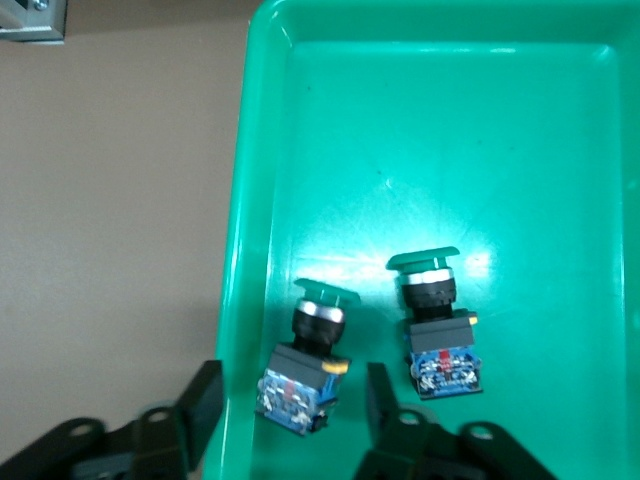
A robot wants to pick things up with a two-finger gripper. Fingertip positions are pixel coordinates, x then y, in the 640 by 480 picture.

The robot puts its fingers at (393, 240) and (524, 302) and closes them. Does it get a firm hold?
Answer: No

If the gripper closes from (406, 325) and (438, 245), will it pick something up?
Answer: No

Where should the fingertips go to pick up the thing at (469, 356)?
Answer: [[382, 325], [487, 311]]

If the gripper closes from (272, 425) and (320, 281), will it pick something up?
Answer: Yes

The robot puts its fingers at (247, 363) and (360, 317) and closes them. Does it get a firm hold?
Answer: No

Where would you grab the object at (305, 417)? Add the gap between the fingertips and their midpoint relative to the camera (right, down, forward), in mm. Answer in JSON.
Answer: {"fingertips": [[262, 334], [366, 375]], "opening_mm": 65, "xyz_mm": [-5, 67, 228]}

